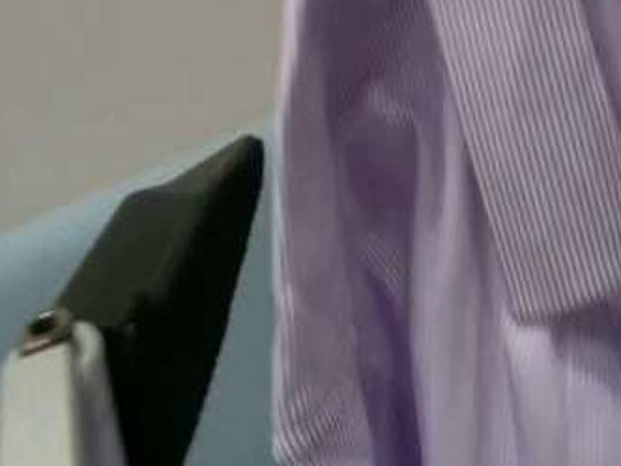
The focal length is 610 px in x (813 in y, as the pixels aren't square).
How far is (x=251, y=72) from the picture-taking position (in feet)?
2.490

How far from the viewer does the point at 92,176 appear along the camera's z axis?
0.692 metres

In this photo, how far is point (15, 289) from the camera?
1.936 ft

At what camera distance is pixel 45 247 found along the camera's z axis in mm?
617

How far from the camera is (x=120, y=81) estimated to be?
704 millimetres

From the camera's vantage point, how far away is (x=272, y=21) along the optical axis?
769 millimetres

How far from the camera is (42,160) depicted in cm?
67.0
